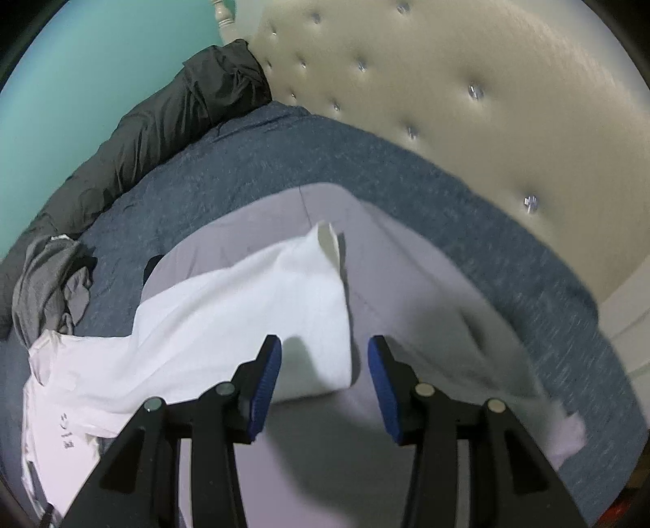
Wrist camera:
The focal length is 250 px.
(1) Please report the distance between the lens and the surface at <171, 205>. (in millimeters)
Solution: ~449 millimeters
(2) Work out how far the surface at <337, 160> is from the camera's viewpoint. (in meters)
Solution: ~0.365 meters
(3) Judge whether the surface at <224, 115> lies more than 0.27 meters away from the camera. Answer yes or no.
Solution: Yes
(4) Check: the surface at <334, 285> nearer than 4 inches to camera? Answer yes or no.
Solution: No
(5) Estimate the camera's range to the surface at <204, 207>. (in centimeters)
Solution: ~40.5 centimeters
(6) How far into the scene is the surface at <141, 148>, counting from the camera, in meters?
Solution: ~0.520 meters
